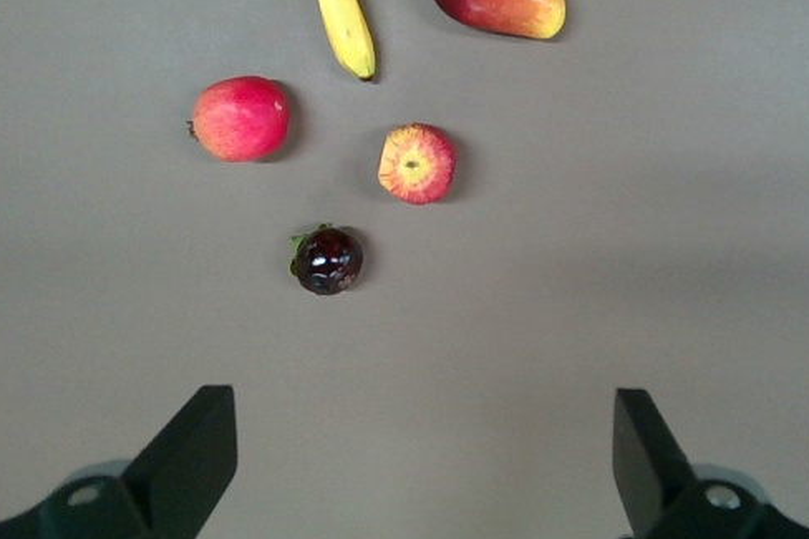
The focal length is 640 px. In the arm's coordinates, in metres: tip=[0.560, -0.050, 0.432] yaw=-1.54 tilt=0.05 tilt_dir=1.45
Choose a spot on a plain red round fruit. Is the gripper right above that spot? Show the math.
Plain red round fruit: pixel (239, 125)
Where the gripper would land: (476, 206)
Offset right in the picture ≈ -0.194 m
Offset up in the picture ≈ 0.078 m
Picture right, in the arm's axes = (cos(yaw), sin(yaw)) = (cos(-1.54), sin(-1.54)) = (0.031, -1.000)
Picture up, in the arm's axes = (-sin(yaw), cos(yaw)) = (1.000, 0.031)
Move = offset right × picture right + offset up × picture up = -0.194 × (0.031, -1.000) + 0.078 × (1.000, 0.031) = (0.072, 0.196) m
Target = tip + move = (0.560, -0.050) + (0.072, 0.196) = (0.632, 0.146) m
Length of the move = √(0.072² + 0.196²) = 0.209 m
Lined up (within 0.02 m)? 0.209 ≥ 0.02, so no
